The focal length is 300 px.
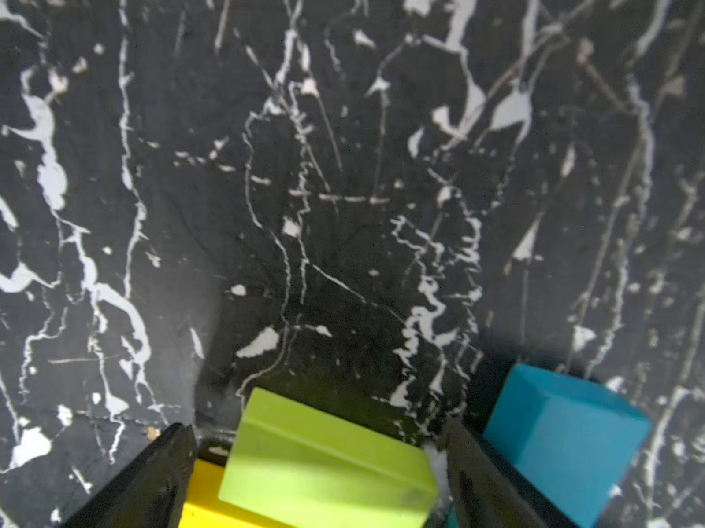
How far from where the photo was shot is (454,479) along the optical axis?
9.8 cm

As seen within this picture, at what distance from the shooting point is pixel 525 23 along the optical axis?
0.244 ft

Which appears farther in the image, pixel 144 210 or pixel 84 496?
pixel 84 496

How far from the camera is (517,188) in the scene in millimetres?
83

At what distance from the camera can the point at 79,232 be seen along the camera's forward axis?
8.0 centimetres

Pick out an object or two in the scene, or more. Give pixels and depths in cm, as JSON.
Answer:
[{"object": "teal block", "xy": [565, 439], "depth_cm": 8.0}, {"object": "yellow block", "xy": [202, 503], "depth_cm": 8.7}, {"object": "lime green block", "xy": [327, 466], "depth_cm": 8.5}]

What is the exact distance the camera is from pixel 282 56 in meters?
0.073

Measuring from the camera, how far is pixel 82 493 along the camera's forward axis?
0.100 metres

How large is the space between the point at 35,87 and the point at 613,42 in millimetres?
146

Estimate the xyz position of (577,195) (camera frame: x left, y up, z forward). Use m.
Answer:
(-0.058, 0.017, 0.084)

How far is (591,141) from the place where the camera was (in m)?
0.081

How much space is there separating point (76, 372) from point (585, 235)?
0.159 meters

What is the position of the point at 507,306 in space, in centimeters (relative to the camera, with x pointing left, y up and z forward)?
(-4.4, -1.1, 9.0)

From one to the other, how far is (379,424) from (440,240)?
0.058 m

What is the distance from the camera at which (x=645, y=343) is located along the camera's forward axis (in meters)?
0.094

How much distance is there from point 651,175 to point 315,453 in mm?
112

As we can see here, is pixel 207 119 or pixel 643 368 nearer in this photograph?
pixel 207 119
